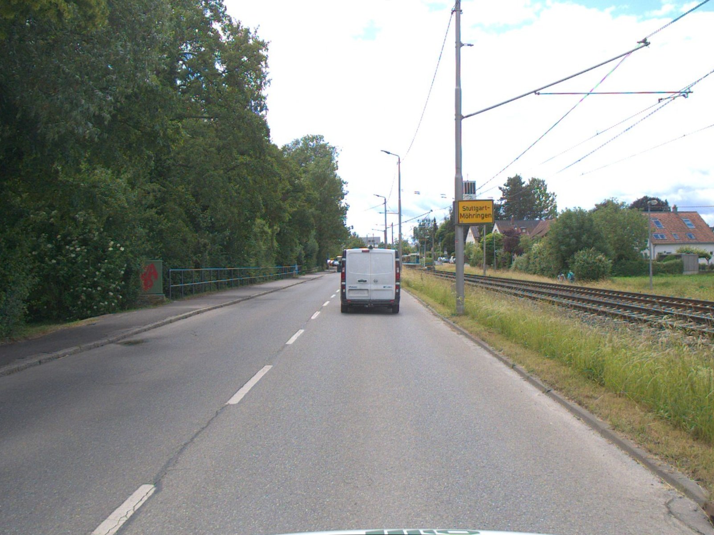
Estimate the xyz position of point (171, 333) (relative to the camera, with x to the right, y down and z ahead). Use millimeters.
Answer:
(-4263, 1447, 16725)

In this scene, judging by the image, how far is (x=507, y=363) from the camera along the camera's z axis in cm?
1101

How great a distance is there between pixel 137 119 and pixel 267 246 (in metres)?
38.9

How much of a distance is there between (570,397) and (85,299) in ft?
66.7

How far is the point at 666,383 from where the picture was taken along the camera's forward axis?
6917 mm

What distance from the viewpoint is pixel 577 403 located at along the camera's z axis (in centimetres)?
773

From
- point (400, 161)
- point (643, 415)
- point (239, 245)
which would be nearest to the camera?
point (643, 415)

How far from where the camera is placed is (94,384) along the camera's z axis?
31.6 feet

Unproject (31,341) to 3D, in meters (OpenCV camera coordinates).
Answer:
(-6.96, 1.50, 15.70)

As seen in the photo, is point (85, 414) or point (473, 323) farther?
point (473, 323)

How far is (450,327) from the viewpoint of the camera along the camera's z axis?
17.8 meters

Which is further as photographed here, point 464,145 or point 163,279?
point 163,279

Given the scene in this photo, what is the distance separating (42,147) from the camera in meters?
14.6

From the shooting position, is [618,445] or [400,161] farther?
[400,161]

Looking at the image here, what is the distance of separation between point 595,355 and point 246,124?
86.7 ft

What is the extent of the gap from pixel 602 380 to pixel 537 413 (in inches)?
57.5

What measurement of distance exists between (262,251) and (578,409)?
47677mm

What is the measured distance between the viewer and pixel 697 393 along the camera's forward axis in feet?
21.6

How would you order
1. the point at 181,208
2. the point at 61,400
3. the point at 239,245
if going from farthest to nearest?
the point at 239,245 → the point at 181,208 → the point at 61,400

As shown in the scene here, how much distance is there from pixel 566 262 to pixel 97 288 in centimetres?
5825

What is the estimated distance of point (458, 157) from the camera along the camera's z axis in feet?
65.2

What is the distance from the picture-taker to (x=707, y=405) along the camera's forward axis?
596 centimetres

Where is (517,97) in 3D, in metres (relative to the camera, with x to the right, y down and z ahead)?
(4.45, -4.50, 19.77)
